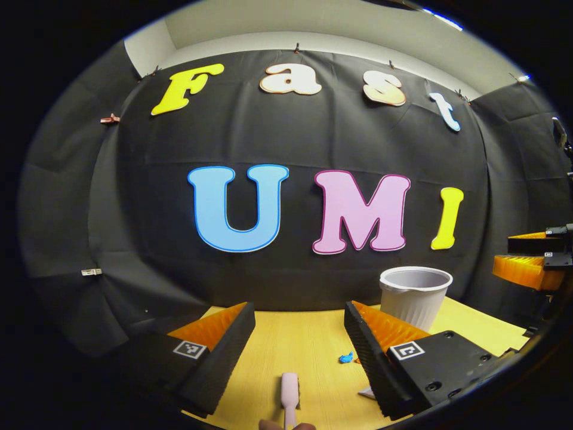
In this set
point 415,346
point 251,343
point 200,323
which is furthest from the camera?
point 251,343

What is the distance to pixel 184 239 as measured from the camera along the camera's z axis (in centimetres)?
58.4

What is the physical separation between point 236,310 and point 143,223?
2.169 ft

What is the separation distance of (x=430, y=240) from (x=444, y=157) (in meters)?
0.43

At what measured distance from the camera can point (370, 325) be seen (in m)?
0.10

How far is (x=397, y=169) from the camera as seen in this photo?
591mm

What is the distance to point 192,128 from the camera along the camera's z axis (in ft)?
1.80

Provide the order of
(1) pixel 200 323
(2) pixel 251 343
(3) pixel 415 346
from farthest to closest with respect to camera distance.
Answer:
1. (2) pixel 251 343
2. (1) pixel 200 323
3. (3) pixel 415 346

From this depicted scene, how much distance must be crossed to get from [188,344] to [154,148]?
0.75 metres

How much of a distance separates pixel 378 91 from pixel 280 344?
3.666 ft

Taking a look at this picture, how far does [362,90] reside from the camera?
0.56 m

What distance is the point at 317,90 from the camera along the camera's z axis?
55.0 centimetres

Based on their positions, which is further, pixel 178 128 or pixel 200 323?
pixel 178 128

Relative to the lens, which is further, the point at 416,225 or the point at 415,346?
the point at 416,225

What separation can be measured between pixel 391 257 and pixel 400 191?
284 mm

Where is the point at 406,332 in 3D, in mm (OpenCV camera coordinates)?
(75, 85, 81)

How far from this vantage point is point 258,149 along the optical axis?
1.855 ft

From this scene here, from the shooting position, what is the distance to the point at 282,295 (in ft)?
2.11

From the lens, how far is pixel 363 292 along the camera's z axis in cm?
65.4

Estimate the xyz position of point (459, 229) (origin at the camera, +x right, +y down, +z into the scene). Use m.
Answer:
(0.811, 0.072, 0.620)

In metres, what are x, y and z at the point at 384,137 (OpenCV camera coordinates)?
(0.351, -0.329, 0.581)

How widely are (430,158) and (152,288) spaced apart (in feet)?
4.15

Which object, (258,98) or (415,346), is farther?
(258,98)
